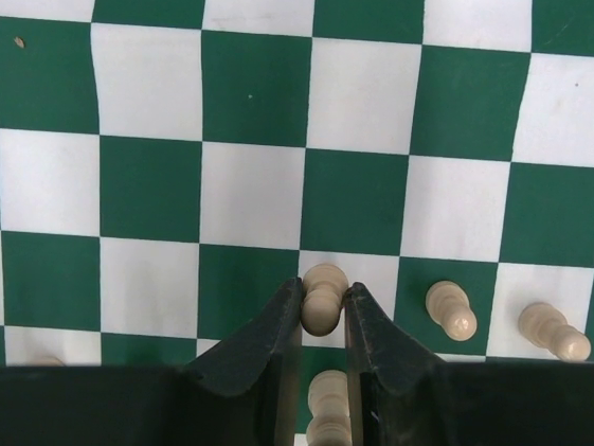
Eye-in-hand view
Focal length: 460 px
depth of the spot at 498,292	166 mm
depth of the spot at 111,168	170 mm
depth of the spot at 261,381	69 mm
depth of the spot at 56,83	167 mm
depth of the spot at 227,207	169 mm
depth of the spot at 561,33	151 mm
